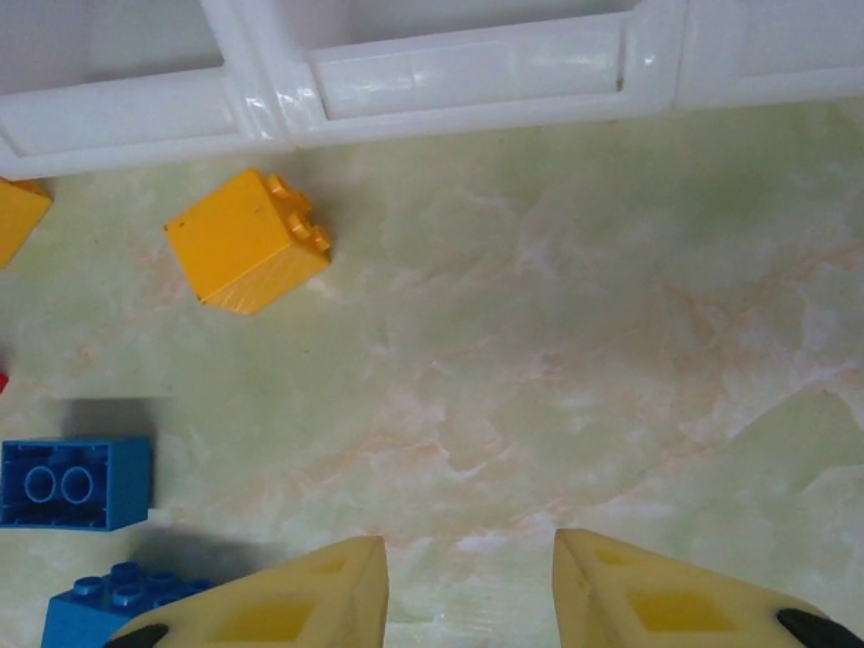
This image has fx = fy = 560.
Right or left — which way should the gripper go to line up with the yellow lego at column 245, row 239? left
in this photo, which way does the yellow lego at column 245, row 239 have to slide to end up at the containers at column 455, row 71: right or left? right
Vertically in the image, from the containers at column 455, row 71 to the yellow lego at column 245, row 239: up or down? down
